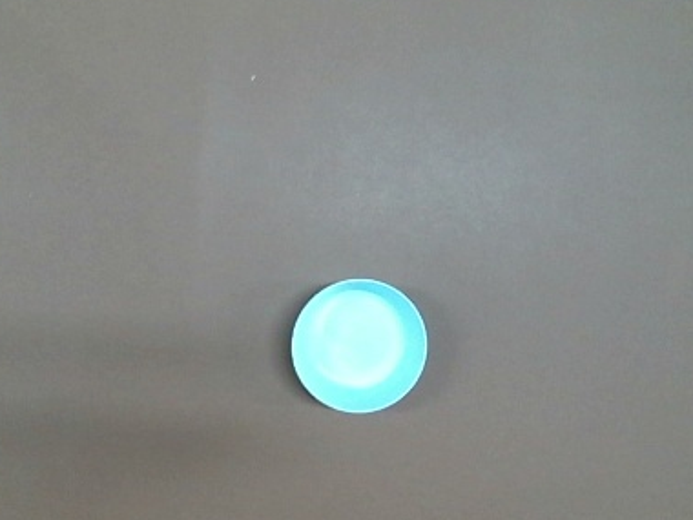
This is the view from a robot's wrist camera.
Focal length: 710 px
Q: the depth at the spot at pixel [62, 440]? Report lengths in centimeters. Round it.
A: 65 centimeters.
Q: In this picture, how far from the camera is the spot at pixel [221, 161]? Report lengths in centimeters. Round it.
A: 65 centimeters.
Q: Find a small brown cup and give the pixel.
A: No small brown cup visible.
Q: From where this photo was taken, how far away is the blue bowl? Report lengths in centimeters. Round it.
A: 66 centimeters.
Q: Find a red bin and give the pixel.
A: No red bin in view.
